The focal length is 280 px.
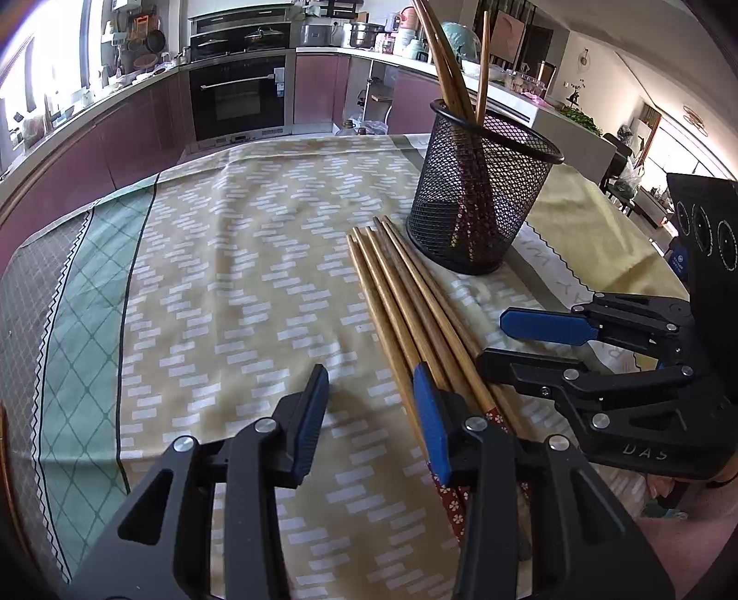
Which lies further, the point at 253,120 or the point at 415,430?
the point at 253,120

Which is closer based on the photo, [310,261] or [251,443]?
[251,443]

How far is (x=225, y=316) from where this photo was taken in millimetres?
141

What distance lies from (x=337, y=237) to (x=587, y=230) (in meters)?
0.307

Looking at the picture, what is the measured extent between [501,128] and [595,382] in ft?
0.601

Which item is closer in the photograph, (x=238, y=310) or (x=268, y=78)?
(x=238, y=310)

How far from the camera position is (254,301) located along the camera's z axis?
0.493ft

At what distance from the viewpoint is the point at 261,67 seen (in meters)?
1.462

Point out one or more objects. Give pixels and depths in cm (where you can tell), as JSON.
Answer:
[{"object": "beige patterned tablecloth", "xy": [240, 277], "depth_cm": 15.9}, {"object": "black wire-mesh cylindrical holder", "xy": [480, 194]}]

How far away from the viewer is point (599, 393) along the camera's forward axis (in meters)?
0.077

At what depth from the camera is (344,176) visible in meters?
0.247

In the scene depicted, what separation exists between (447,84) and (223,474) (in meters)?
0.225

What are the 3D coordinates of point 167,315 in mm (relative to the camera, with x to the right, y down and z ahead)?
(-118, 9, 134)

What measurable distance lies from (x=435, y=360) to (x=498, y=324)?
0.183 ft

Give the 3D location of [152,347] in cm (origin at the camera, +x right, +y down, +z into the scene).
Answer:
(-12.0, 2.7, 12.0)

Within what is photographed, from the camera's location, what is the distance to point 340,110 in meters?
1.910

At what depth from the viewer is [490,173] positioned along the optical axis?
134 mm

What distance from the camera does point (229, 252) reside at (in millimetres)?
169
